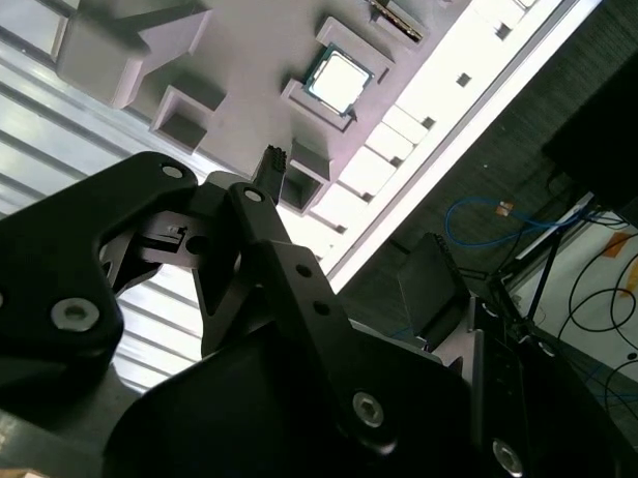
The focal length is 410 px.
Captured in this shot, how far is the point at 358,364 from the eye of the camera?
0.072 meters

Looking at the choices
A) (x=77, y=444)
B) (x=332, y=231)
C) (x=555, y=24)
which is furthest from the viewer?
(x=332, y=231)

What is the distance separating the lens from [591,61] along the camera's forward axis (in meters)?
1.089

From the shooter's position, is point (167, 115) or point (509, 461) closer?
point (509, 461)

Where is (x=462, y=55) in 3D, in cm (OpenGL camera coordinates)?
(10.5, 13.5, -29.6)

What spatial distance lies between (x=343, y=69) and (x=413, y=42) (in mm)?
50

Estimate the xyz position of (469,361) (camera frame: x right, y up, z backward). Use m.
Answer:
(0.035, -0.029, -0.096)

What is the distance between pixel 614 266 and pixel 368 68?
138.3 centimetres

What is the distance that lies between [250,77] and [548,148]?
119.0 centimetres

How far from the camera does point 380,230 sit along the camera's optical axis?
0.379 meters

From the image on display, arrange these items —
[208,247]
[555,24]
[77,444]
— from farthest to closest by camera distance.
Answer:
[555,24] → [208,247] → [77,444]

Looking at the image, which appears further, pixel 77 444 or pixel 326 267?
pixel 326 267

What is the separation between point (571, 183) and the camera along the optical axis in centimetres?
129.3

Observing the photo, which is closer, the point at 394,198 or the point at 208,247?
the point at 208,247

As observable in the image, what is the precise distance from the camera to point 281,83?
0.300 meters

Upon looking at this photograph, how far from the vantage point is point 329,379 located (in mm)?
66

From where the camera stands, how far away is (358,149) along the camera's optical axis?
13.00 inches

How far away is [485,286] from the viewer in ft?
4.607

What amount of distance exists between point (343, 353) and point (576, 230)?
1.391 m

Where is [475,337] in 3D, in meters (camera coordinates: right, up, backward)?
(0.040, -0.025, -0.103)

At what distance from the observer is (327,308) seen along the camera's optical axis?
0.269 feet

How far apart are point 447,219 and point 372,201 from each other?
1085 millimetres

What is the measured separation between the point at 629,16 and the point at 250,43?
1.202 metres
